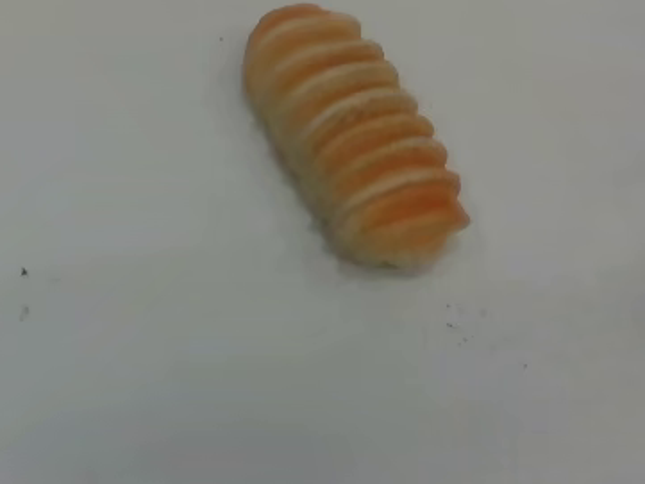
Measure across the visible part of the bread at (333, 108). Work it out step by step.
True span ≈ 13.7 cm
Edge pixels: (275, 11), (428, 263)
Apparent span = sqrt((428 - 275)^2 + (263 - 11)^2) = 295 px
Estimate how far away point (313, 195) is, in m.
0.482
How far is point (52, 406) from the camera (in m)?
0.477
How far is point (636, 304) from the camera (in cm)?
47.7
